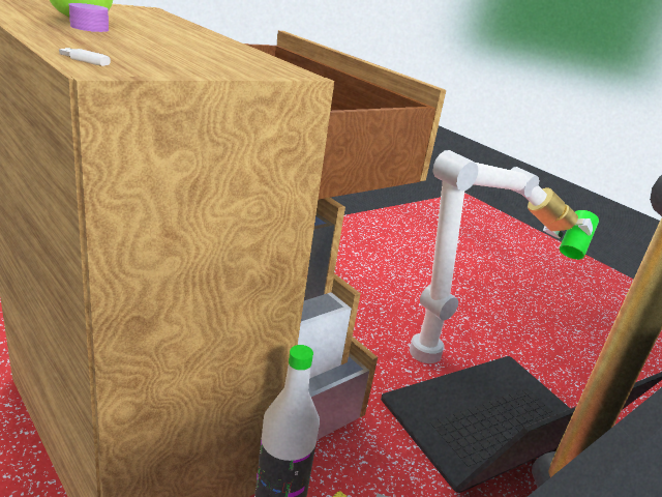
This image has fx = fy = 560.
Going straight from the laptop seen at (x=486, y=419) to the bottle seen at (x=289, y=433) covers 49.3 cm.
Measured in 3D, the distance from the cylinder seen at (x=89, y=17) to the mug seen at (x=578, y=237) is 118.5 cm.
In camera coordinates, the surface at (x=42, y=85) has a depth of 52.4 cm.
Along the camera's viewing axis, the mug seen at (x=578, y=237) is 138.9 cm out.
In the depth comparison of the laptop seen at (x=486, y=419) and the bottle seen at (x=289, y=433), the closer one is the bottle.
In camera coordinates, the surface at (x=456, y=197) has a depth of 102.1 cm.
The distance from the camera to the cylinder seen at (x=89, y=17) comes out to 64.5 cm.
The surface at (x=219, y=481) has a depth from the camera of 81.1 cm.
